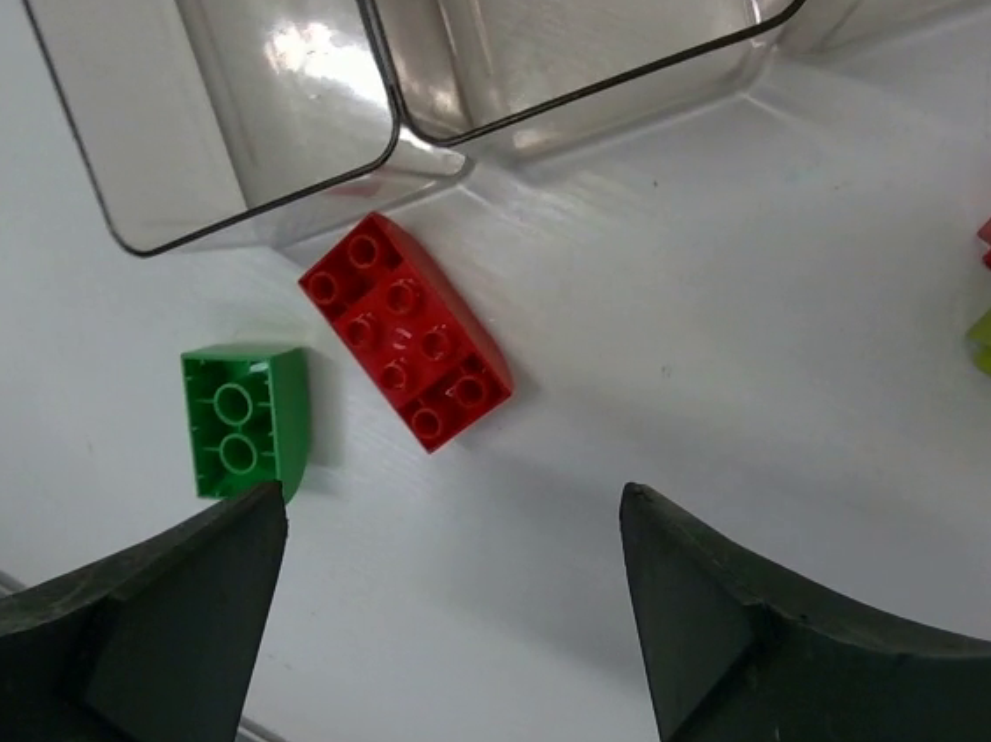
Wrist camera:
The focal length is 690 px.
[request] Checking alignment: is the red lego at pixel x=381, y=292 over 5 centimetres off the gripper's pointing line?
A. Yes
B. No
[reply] B
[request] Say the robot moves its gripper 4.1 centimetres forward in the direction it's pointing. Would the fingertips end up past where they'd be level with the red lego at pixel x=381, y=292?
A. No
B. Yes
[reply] A
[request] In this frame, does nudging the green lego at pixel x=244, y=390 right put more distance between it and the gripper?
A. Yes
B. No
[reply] B
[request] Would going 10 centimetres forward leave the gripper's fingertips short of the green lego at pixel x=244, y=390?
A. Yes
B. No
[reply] B
